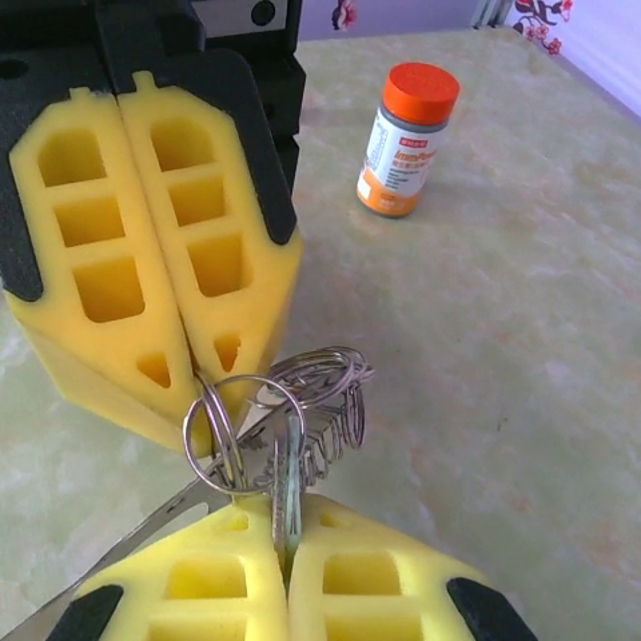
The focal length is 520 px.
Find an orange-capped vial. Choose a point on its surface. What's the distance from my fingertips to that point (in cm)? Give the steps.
Where the fingertips would meet: pixel (284, 525), depth ~ 9.3 cm
Orange-capped vial: pixel (421, 92), depth ~ 35.5 cm
Ahead = object depth - fingertip depth = 35.5 - 9.3 = 26.2 cm
Right of the fingertips ~ 9.9 cm
Down from the fingertips ~ -19.3 cm
Total distance = sqrt(ahead**2 + right**2 + down**2) = sqrt(26.2**2 + 9.9**2 + (-19.3)**2) = 34.0 cm
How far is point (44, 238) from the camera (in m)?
0.084
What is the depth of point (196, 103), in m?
0.095
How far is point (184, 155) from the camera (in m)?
0.099
